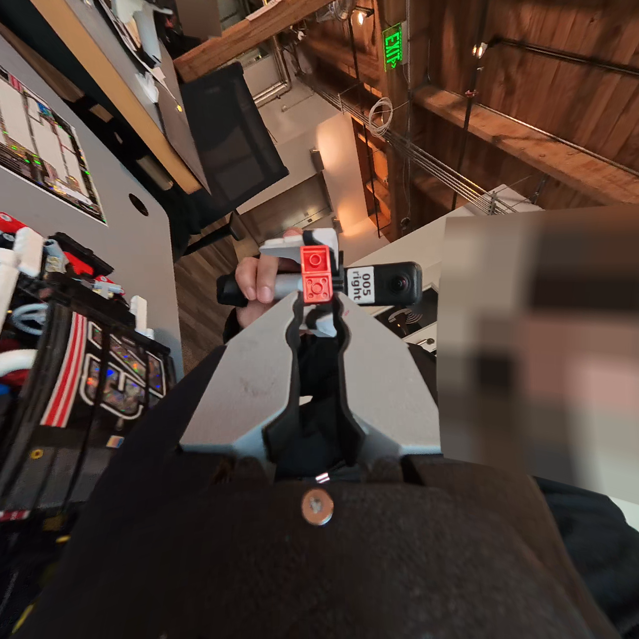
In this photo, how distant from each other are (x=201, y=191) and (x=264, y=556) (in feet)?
4.34

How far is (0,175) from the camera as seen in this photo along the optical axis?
209 millimetres

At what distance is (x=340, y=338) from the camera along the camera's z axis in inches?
4.18

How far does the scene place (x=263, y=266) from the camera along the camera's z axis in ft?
0.81

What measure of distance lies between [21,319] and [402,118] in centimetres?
494.2

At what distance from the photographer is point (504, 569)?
0.04 meters

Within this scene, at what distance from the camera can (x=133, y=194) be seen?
40.6 centimetres

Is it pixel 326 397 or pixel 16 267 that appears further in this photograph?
pixel 326 397

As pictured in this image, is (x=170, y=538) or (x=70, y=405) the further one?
(x=70, y=405)

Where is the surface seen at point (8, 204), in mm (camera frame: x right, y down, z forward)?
(-237, -87, 204)

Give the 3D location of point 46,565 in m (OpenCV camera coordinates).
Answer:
(-0.090, 0.080, 0.088)

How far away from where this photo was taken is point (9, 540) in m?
0.08

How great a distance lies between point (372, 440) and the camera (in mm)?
67

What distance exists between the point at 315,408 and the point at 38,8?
0.58 metres

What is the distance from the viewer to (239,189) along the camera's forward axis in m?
1.22

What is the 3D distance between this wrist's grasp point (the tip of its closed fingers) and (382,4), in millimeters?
4392

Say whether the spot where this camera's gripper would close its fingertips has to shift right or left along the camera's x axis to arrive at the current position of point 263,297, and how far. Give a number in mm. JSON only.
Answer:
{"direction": "left", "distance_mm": 50}

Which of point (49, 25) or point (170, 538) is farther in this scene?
point (49, 25)

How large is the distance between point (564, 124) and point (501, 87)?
80.2 cm

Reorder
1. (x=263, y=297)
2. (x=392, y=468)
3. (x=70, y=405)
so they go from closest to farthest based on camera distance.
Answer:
1. (x=392, y=468)
2. (x=70, y=405)
3. (x=263, y=297)

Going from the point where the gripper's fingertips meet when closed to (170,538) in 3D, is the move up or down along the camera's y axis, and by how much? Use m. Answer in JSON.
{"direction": "down", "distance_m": 0.052}

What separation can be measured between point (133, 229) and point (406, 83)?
460.8 centimetres

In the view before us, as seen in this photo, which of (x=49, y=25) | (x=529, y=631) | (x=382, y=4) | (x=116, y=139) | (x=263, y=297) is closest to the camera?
(x=529, y=631)

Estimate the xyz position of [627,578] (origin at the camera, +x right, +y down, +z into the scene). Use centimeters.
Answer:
(28.7, 24.1, 24.9)

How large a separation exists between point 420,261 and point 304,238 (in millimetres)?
3244

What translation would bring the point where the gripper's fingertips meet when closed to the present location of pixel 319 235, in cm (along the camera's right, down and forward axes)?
(0.0, -3.4, 0.5)

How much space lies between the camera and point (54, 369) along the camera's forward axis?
10.5 centimetres
